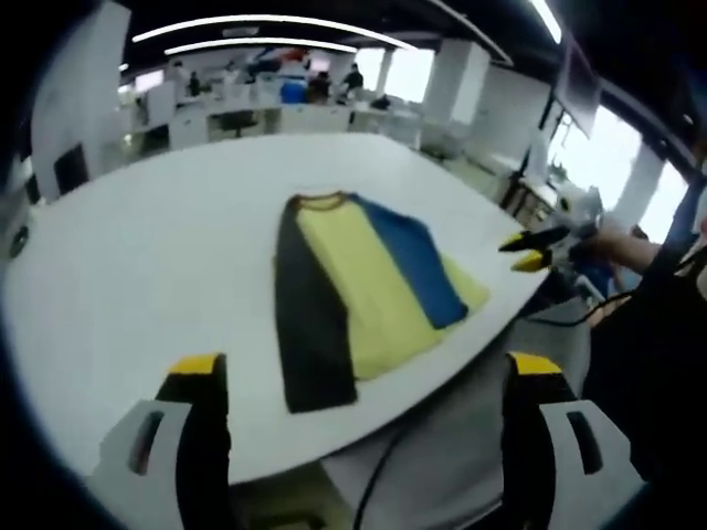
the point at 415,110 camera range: 234 cm
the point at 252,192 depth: 55 cm
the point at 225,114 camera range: 222 cm
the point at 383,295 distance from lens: 39 cm
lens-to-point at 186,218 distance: 43 cm
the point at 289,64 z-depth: 470 cm
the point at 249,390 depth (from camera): 23 cm
